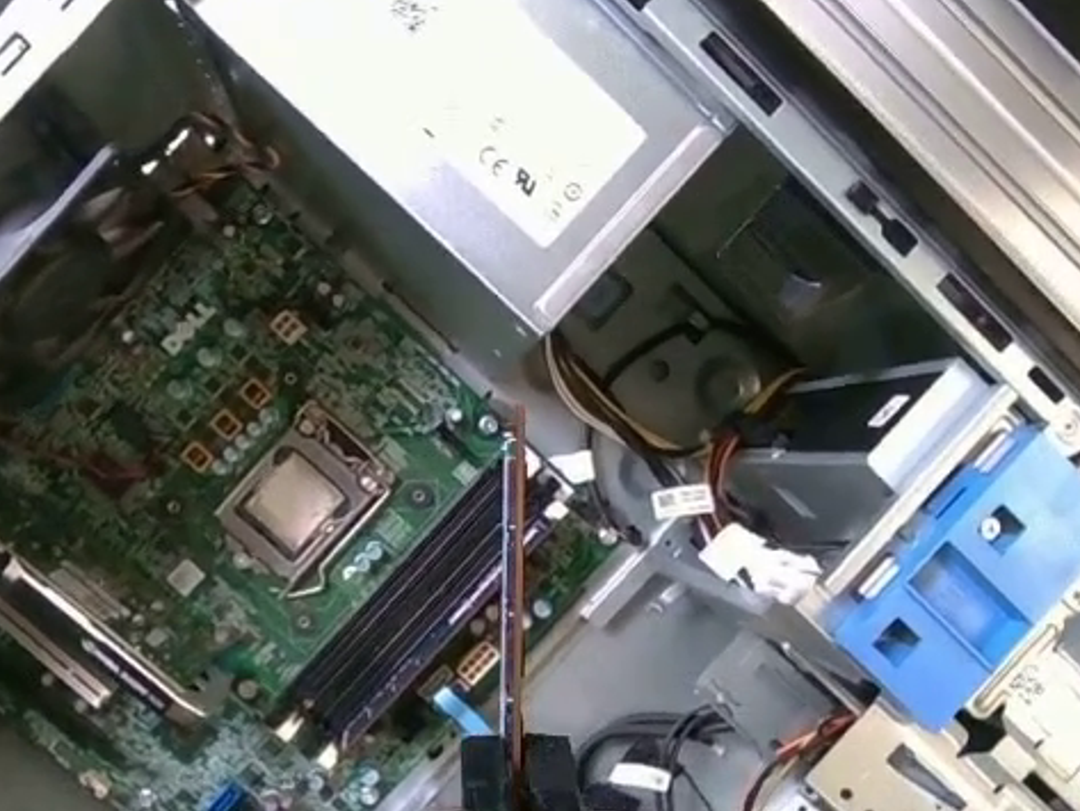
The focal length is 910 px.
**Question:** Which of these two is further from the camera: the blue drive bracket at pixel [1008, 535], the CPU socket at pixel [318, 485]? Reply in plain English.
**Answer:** I'd go with the CPU socket.

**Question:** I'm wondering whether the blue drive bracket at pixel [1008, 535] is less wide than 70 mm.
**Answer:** yes

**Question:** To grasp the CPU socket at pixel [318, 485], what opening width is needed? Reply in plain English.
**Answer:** That'd be about 66 mm.

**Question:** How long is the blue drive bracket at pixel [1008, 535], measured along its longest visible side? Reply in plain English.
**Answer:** close to 81 mm

